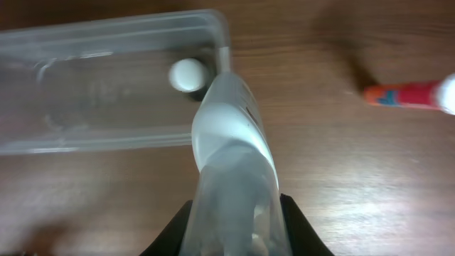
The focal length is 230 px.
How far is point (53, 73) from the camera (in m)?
0.35
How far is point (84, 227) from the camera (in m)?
0.39
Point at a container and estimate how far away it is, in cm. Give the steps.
Pixel: (90, 99)
Edges: (109, 19), (118, 149)
Span in the image = sqrt((118 - 109)^2 + (149 - 19)^2) = 130 px
Real span: about 19.3 cm
Depth = focal length * real span / span in the image = 230 * 19.3 / 130 = 34.1 cm
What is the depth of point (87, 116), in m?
0.36
